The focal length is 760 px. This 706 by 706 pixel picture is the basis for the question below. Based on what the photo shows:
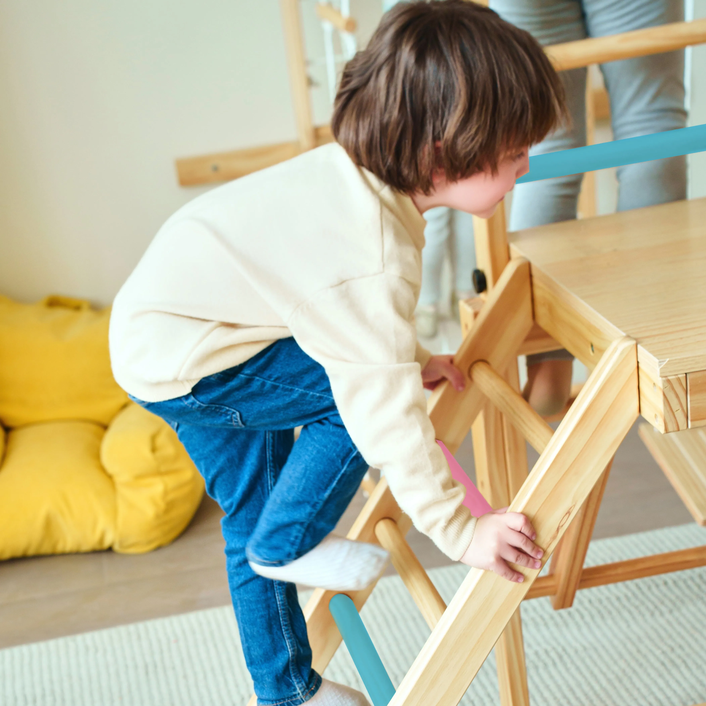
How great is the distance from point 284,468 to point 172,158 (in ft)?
4.91

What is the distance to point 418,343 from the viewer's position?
84 cm

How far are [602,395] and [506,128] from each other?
0.85 ft

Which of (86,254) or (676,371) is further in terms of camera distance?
(86,254)

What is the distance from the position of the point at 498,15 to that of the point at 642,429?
103cm

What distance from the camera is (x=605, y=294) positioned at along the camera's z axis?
0.79 m

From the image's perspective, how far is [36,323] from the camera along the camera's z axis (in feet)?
6.34

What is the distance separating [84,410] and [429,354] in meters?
1.27

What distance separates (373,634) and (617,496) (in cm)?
66

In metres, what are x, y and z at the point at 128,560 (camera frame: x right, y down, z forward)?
(-0.49, 0.45, 1.65)

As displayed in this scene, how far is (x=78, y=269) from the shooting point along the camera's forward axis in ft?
7.07

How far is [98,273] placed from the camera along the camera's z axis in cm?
216

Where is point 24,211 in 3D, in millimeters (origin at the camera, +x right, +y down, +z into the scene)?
(-905, -388, 2102)

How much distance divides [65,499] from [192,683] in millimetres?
564

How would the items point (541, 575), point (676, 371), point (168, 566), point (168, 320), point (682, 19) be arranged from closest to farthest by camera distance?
1. point (676, 371)
2. point (168, 320)
3. point (682, 19)
4. point (541, 575)
5. point (168, 566)

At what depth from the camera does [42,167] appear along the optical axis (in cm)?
207

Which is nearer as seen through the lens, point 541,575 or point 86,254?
point 541,575

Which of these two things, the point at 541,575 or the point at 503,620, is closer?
the point at 503,620

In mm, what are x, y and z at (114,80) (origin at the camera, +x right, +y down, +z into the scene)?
(-628, -718, 2008)

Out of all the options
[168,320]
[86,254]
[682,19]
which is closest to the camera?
[168,320]

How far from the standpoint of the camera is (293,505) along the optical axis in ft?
2.59

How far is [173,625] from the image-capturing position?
4.65ft

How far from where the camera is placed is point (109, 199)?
2.11 m
